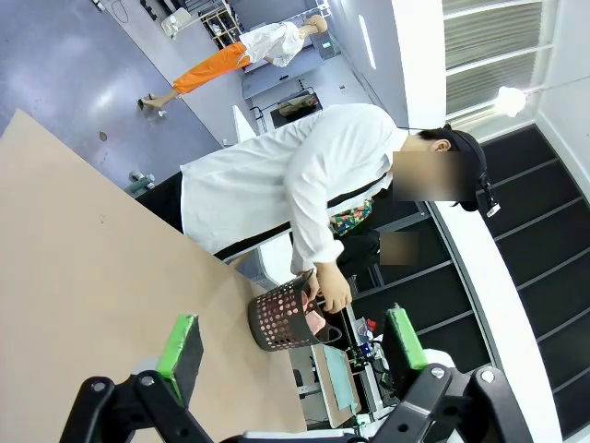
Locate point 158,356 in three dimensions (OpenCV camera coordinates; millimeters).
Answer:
(-261, 248, 572)

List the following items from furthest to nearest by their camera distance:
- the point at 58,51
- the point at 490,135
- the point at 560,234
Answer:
the point at 490,135 > the point at 560,234 > the point at 58,51

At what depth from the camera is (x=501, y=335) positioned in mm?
3249

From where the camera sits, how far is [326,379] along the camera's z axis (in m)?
1.965

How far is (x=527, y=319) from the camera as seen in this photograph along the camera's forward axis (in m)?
3.178

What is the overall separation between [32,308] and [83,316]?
0.323 ft

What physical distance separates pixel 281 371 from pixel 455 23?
376.7cm

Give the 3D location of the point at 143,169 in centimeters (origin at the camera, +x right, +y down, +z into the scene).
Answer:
(-114.1, -43.7, 233.3)

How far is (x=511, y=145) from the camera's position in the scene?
4079 mm

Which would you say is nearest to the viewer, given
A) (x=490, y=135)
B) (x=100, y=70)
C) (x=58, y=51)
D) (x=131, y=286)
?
(x=131, y=286)

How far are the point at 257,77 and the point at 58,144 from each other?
603.3 cm

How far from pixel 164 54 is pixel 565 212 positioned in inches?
214.79

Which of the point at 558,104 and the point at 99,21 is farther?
the point at 558,104

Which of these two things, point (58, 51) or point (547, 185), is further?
point (547, 185)

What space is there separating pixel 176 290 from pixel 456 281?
397.2 cm

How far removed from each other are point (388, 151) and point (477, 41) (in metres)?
3.472

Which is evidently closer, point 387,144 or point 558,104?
point 387,144

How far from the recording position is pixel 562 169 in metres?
3.591

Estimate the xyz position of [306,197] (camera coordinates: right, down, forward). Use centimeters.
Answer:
(3.2, -7.7, 85.1)

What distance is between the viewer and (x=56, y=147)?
1.598 ft

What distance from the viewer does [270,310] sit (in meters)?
1.012

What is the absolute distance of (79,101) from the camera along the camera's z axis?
1.759 meters

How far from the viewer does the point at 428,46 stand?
288.2 cm
